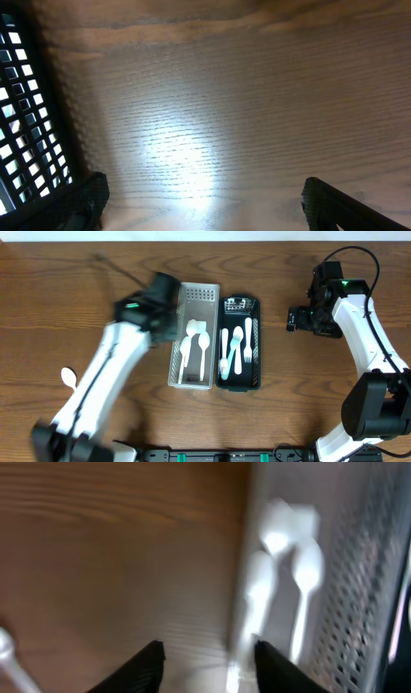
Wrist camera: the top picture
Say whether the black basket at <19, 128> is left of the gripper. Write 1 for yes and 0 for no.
1
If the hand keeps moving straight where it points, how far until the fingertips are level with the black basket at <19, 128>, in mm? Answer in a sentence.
Counting only the direction the gripper points, the black basket at <19, 128> is ahead of the jaw tips by 66 mm.
